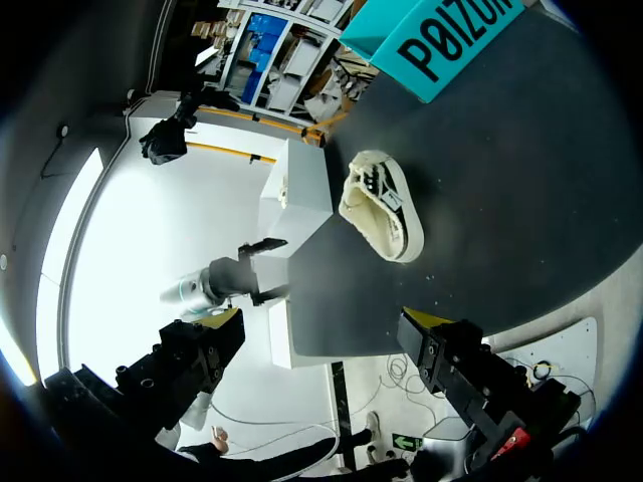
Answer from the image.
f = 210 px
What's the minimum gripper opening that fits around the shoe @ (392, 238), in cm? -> ~11.8 centimeters.
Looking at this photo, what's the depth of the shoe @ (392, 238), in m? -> ~0.357 meters.
